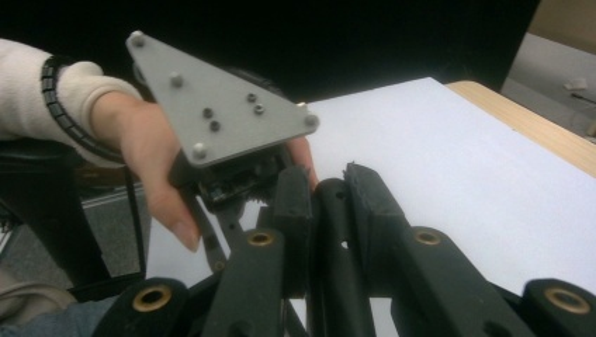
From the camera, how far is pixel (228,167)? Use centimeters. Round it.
17 cm
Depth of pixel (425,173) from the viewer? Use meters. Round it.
0.37 m
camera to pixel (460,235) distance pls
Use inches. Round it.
12 in
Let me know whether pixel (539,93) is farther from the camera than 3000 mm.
no
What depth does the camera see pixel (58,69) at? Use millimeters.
224 mm
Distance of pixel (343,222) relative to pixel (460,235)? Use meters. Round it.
0.26 m
